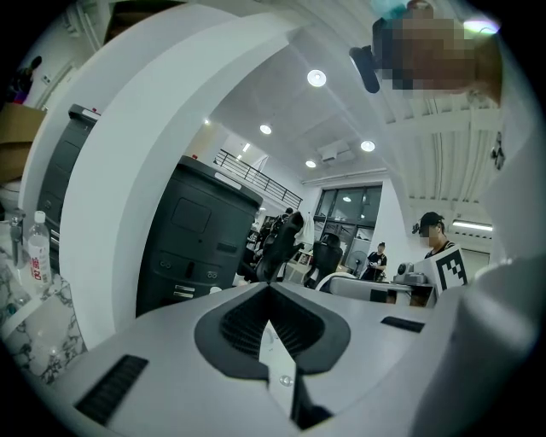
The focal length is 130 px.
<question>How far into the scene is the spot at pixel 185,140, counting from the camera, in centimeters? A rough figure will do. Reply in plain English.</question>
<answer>Relative to the camera, the spot at pixel 185,140 sits at a depth of 36 cm.</answer>
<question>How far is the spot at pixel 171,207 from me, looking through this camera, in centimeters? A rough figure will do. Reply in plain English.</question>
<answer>The distance between the lens and the spot at pixel 171,207 is 46 cm.</answer>
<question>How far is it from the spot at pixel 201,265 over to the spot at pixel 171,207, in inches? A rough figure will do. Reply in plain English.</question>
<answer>Straight-line distance, the spot at pixel 201,265 to the spot at pixel 171,207: 12 in.</answer>
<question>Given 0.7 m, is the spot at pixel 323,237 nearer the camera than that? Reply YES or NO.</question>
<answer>NO.</answer>
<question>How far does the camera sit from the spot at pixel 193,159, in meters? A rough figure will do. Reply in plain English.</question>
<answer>From where the picture was taken, the spot at pixel 193,159 is about 0.44 m away.</answer>
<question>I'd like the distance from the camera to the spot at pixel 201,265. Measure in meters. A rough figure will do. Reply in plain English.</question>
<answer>The spot at pixel 201,265 sits 0.55 m from the camera.</answer>
